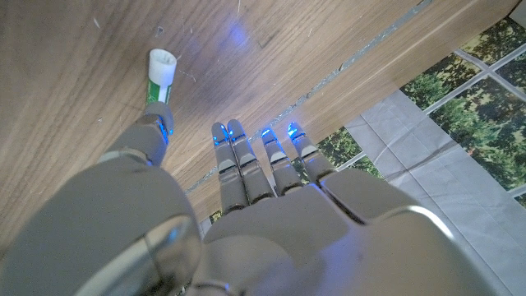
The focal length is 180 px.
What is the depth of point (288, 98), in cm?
27.9
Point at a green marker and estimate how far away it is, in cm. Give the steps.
Position in the image: (163, 61)
Endpoints: (149, 76), (172, 78)
Size in pixels = √((172 - 149)² + (78 - 76)²) = 23 px
Real size ≈ 1.8 cm
Depth = focal length × real size / size in pixels = 180 × 1.8 / 23 = 14.1 cm
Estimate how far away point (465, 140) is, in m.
0.385
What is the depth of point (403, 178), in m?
0.426
